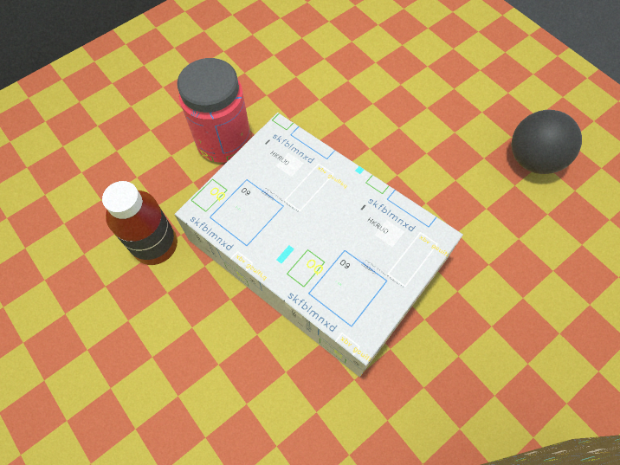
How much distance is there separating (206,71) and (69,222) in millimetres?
218

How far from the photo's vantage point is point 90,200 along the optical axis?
0.54 meters

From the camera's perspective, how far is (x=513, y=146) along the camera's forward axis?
53.4 centimetres

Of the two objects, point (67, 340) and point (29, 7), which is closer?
point (67, 340)

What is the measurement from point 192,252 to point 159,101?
0.20 m

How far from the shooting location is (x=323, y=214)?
46.5 cm

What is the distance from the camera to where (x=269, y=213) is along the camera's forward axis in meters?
0.47

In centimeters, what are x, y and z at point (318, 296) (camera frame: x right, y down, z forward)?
(0.7, 5.5, 43.3)

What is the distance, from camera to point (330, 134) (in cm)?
57.7

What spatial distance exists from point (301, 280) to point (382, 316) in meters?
0.07

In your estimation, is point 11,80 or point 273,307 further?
point 11,80

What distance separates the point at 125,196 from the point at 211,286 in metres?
0.13

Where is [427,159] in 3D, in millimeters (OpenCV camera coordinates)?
(131, -81, 562)

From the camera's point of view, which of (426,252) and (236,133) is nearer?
(426,252)

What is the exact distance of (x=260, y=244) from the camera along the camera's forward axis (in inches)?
17.83

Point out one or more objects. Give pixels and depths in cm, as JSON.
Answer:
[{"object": "jar", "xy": [214, 108], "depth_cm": 47.5}, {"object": "box", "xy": [318, 239], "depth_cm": 45.5}, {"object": "bottle", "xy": [138, 223], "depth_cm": 44.2}, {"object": "ball", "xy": [546, 141], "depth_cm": 50.0}]

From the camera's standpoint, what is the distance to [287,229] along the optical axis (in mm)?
459

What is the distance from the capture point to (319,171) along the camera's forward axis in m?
0.48
